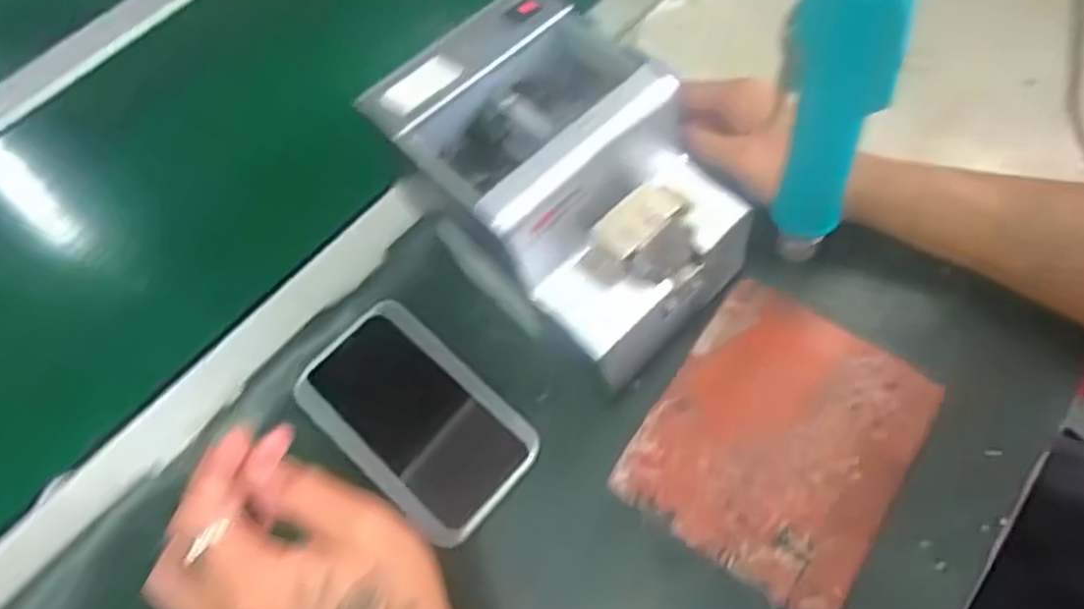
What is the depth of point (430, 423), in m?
0.444
